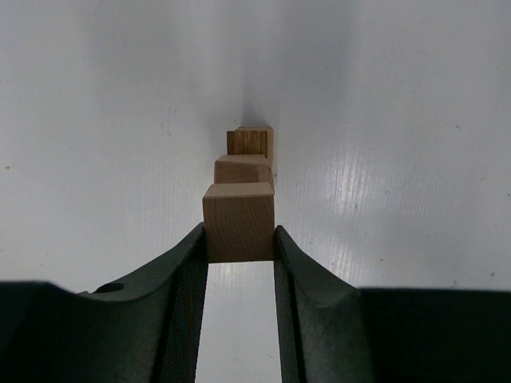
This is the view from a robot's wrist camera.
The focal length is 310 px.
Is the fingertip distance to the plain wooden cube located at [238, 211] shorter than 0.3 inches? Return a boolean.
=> False
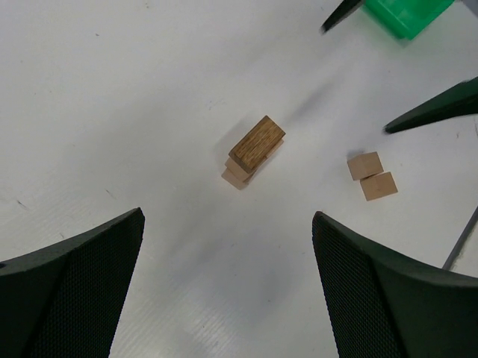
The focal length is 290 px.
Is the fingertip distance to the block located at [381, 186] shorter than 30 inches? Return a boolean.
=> True
